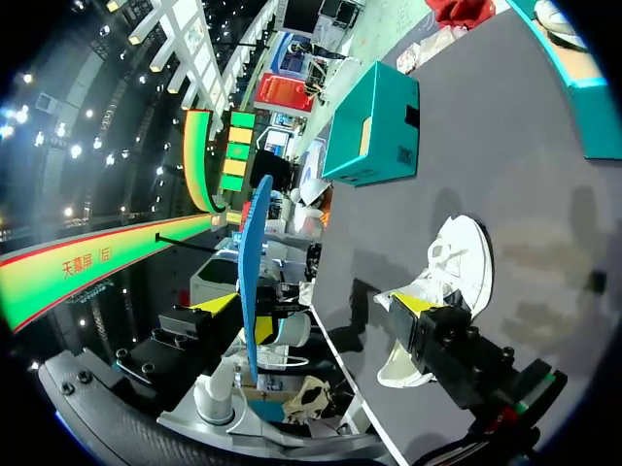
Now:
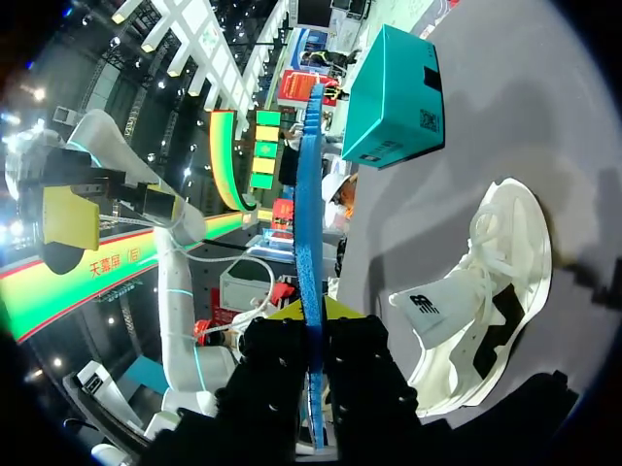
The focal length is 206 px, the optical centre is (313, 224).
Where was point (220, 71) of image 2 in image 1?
[200, 69]
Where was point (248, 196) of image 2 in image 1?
[218, 198]
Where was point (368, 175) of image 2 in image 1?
[345, 191]
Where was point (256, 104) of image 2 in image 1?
[231, 105]
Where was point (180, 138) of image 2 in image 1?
[154, 135]
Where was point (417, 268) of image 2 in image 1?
[387, 276]
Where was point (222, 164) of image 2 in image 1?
[194, 165]
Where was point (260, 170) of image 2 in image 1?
[231, 172]
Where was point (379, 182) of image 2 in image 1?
[355, 199]
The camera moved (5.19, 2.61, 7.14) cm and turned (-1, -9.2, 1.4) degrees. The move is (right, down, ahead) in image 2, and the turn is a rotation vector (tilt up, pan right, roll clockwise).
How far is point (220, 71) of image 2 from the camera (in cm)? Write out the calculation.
Same point in image 1: (200, 69)
Lens distortion: too large to triangulate
Depth by eye ≈ 531.8 cm
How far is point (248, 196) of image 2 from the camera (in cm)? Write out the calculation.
Same point in image 1: (218, 198)
Lens distortion: too large to triangulate
Depth by eye ≈ 772.1 cm
